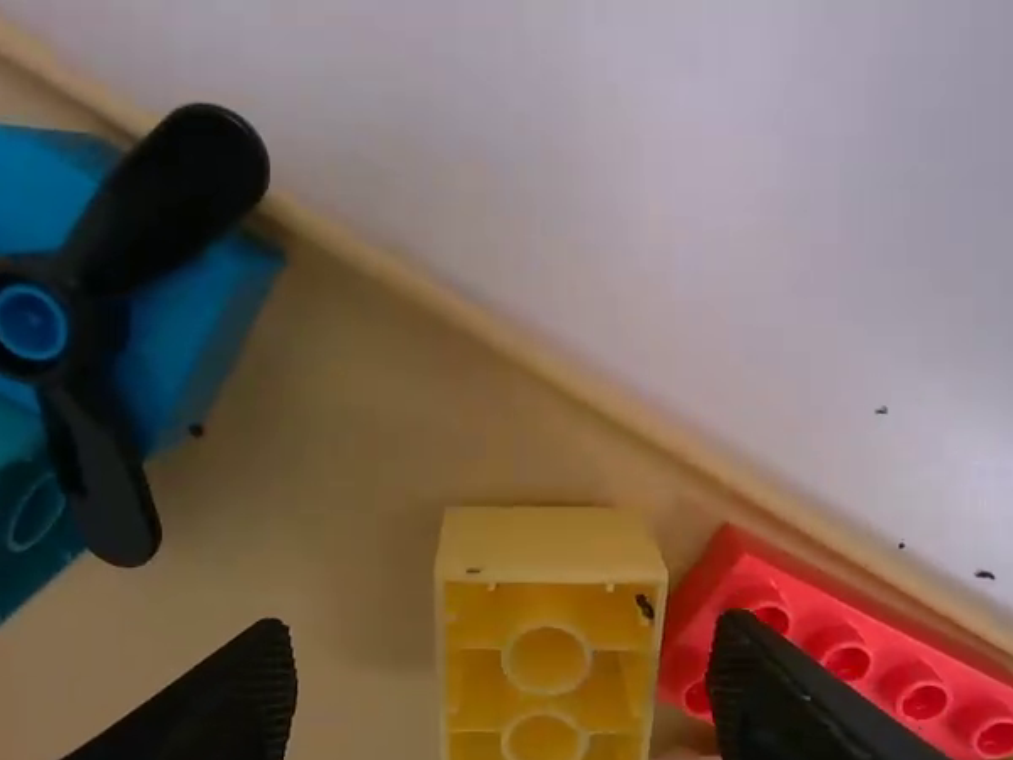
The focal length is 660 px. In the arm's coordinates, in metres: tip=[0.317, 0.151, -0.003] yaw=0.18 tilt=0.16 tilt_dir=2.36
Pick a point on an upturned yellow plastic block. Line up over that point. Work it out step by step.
Upturned yellow plastic block: pixel (552, 544)
Going straight down, the gripper lands at: (504, 650)
Gap right in the picture ≈ 0.006 m
Gap up in the picture ≈ 0.012 m
Picture right, in the arm's axes = (cos(yaw), sin(yaw)) = (cos(0.18), sin(0.18)) = (0.984, 0.179)
Picture up, in the arm's axes = (-sin(yaw), cos(yaw)) = (-0.179, 0.984)
Move = gap right × picture right + gap up × picture up = 0.006 × (0.984, 0.179) + 0.012 × (-0.179, 0.984) = (0.004, 0.013) m
Goal = tip + move = (0.317, 0.151) + (0.004, 0.013) = (0.321, 0.164) m
Length of the move = √(0.004² + 0.013²) = 0.014 m
Already lined up (within 0.02 m)? 0.014 < 0.02, so yes
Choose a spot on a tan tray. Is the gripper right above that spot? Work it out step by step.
Tan tray: pixel (343, 509)
Going straight down, the gripper lands at: (504, 650)
Gap right in the picture ≈ -0.030 m
Gap up in the picture ≈ 0.010 m
Picture right, in the arm's axes = (cos(yaw), sin(yaw)) = (cos(0.18), sin(0.18)) = (0.984, 0.179)
Picture up, in the arm's axes = (-sin(yaw), cos(yaw)) = (-0.179, 0.984)
Move = gap right × picture right + gap up × picture up = -0.030 × (0.984, 0.179) + 0.010 × (-0.179, 0.984) = (-0.031, 0.004) m
Goal = tip + move = (0.317, 0.151) + (-0.031, 0.004) = (0.286, 0.155) m
Length of the move = √((-0.031)² + 0.004²) = 0.031 m
Lined up (within 0.02 m)? 0.031 ≥ 0.02, so no
